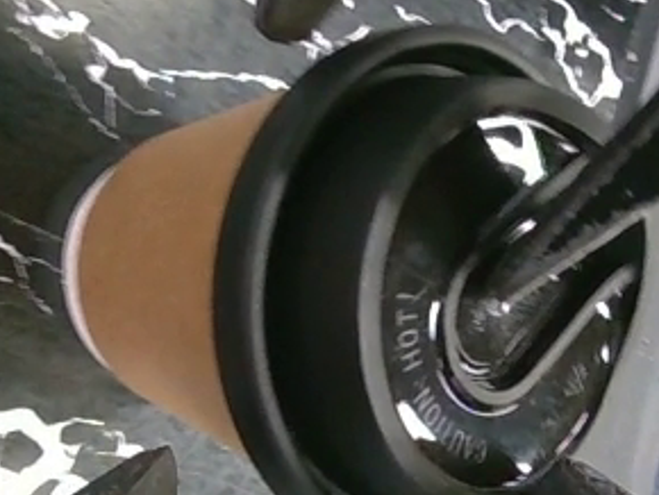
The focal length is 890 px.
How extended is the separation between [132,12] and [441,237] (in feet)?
0.377

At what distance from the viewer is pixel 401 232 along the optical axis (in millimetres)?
125

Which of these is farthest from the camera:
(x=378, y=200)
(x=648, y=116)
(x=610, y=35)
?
(x=610, y=35)

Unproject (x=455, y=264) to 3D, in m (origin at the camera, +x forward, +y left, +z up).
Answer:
(0.132, -0.019, -0.003)

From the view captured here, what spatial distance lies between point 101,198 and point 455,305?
91mm

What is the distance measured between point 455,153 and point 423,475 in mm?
47

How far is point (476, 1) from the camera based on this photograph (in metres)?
0.288

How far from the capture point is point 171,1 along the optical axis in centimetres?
21.9

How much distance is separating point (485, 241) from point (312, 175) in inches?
1.12

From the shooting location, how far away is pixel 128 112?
0.213m

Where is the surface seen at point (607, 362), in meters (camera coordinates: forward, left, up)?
(0.156, -0.050, -0.021)

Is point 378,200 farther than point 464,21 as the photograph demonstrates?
No

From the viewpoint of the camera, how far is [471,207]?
0.440ft

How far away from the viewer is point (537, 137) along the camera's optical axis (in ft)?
0.468

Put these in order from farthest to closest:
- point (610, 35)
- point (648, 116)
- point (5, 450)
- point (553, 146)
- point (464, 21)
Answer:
point (610, 35) > point (464, 21) > point (5, 450) > point (553, 146) > point (648, 116)

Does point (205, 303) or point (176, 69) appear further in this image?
point (176, 69)

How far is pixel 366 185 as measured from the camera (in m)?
0.123

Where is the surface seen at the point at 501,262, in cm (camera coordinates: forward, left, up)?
(13.4, -2.6, -0.2)

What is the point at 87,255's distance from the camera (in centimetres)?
18.8

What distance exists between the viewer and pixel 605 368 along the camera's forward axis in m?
0.156

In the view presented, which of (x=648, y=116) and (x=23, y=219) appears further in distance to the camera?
(x=23, y=219)

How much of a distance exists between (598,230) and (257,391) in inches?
2.02

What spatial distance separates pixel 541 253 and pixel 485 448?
0.113 feet
